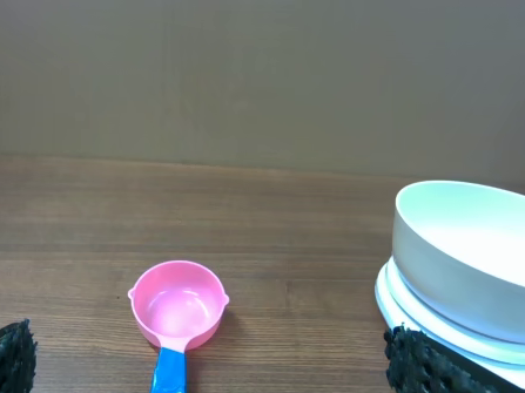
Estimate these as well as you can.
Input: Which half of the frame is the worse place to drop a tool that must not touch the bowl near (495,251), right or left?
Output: right
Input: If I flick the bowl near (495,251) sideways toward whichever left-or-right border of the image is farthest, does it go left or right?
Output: left
